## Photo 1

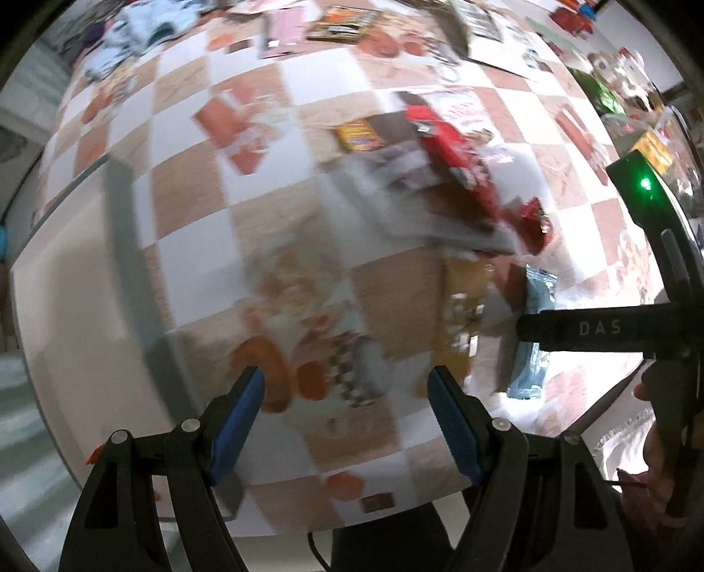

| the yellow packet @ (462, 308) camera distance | 7.1 inches |
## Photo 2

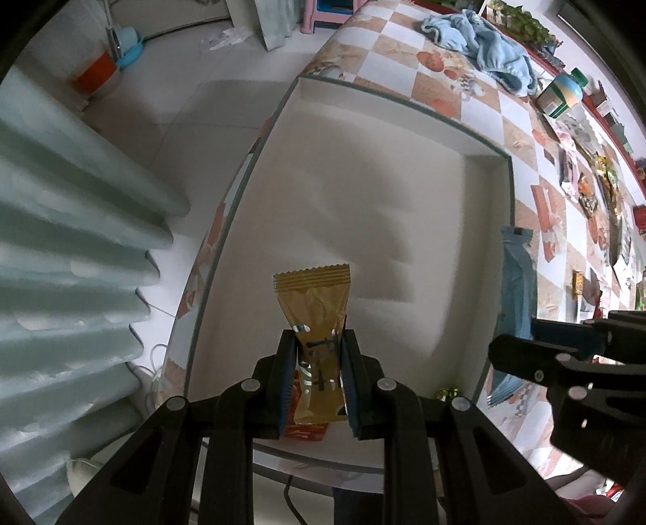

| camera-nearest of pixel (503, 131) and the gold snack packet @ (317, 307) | The gold snack packet @ (317, 307) |
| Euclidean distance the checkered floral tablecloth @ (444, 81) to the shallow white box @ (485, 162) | 5.6 inches |
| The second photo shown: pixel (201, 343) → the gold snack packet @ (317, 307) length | 4.1 inches |
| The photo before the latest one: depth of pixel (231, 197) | 6.9 inches |
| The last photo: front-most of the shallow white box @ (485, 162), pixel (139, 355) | The shallow white box @ (485, 162) |
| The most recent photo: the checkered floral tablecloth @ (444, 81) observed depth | 8.7 inches |
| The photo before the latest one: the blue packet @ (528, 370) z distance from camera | 7.1 inches |
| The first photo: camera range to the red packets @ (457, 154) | 6.4 inches |
